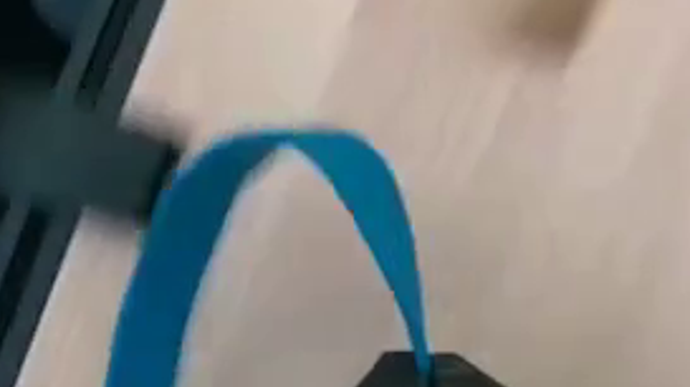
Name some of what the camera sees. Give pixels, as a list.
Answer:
- blue rubber band [147,347]

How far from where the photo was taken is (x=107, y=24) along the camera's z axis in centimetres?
19.2

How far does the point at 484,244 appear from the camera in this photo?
0.159 m

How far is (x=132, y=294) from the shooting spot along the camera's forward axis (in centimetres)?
17.7

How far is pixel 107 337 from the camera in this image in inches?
7.09

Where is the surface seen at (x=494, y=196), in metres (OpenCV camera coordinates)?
(0.029, 0.001, 0.160)

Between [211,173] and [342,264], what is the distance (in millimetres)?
35

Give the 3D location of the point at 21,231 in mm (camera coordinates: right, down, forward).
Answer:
(-75, 9, 190)

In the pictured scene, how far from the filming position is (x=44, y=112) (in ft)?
0.632

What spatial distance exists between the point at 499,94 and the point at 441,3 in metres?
0.023

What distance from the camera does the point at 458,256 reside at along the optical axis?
16.0cm

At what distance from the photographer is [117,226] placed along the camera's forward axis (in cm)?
18.3

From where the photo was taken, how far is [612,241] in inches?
5.97

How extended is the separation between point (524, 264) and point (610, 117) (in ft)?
0.104

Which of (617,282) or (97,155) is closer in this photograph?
(617,282)

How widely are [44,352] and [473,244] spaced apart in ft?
0.329

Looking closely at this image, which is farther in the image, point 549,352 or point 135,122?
point 135,122
